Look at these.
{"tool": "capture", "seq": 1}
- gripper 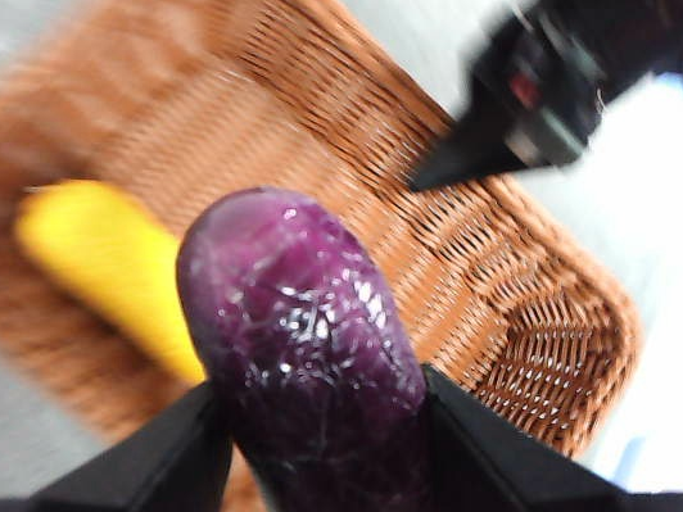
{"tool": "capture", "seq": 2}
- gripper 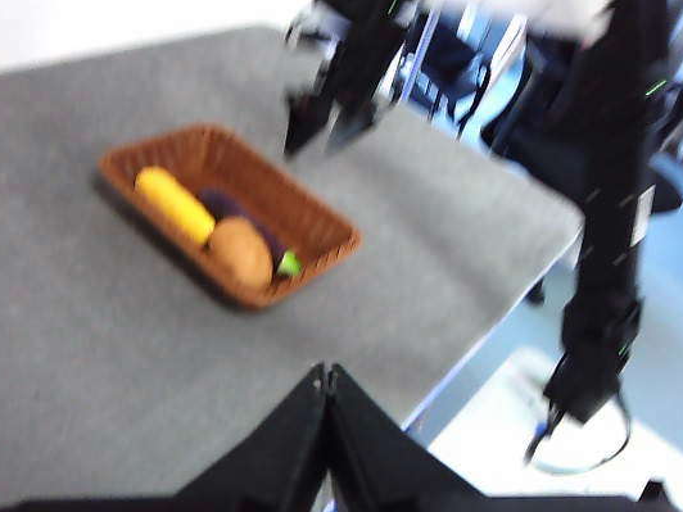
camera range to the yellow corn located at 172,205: 657 mm
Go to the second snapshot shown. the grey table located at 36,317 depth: 575 mm
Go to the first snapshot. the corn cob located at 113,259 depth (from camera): 271 mm
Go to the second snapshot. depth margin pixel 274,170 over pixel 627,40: 266 mm
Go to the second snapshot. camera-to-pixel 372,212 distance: 839 mm
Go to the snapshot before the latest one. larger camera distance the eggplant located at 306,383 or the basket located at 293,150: the basket
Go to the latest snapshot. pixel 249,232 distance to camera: 656 mm
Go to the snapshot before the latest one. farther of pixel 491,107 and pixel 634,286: pixel 634,286
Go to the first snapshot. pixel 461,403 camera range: 108 mm
